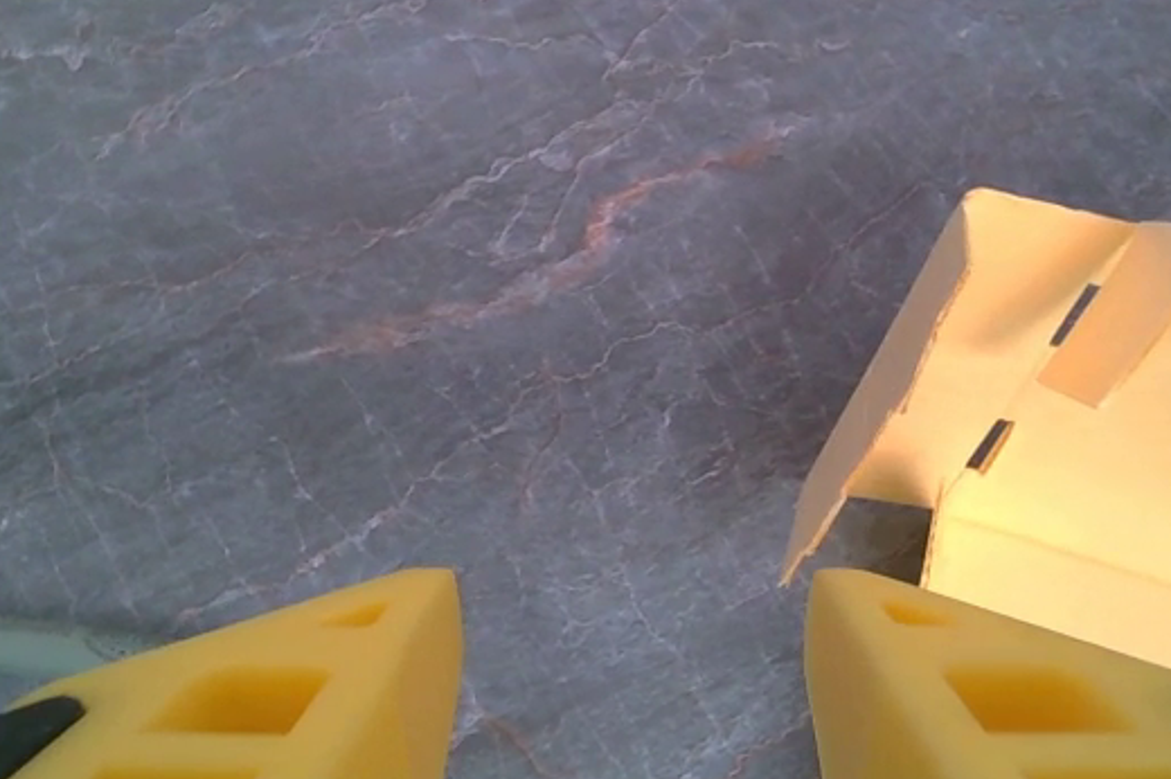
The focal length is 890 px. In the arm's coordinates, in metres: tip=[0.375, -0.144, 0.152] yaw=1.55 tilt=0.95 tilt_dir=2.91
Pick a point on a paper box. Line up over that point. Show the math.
Paper box: pixel (1131, 440)
Where the gripper would land: (479, 680)
Error right in the picture ≈ 0.160 m
Error up in the picture ≈ 0.056 m
Picture right, in the arm's axes = (cos(yaw), sin(yaw)) = (cos(1.55), sin(1.55)) = (0.021, 1.000)
Picture up, in the arm's axes = (-sin(yaw), cos(yaw)) = (-1.000, 0.021)
Move = error right × picture right + error up × picture up = 0.160 × (0.021, 1.000) + 0.056 × (-1.000, 0.021) = (-0.053, 0.161) m
Goal = tip + move = (0.375, -0.144) + (-0.053, 0.161) = (0.322, 0.017) m
Length of the move = √((-0.053)² + 0.161²) = 0.169 m
Already lined up (within 0.02 m)? 0.169 ≥ 0.02, so no
